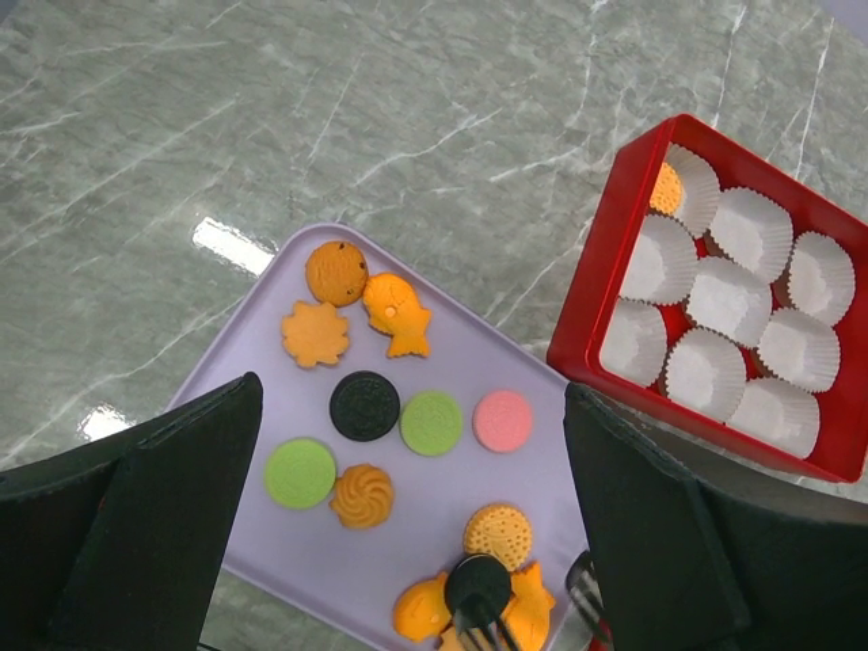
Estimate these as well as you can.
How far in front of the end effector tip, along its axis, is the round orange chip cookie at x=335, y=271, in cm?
approximately 16.9 cm
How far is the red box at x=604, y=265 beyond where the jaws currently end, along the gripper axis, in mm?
approximately 192 mm
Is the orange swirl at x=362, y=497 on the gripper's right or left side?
left
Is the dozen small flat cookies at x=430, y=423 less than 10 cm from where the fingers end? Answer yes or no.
no
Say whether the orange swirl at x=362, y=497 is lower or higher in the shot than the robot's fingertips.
lower
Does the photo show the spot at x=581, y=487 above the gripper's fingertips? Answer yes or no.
no
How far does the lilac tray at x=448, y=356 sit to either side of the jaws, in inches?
0.6 in to the right
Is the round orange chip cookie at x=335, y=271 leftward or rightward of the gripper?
left
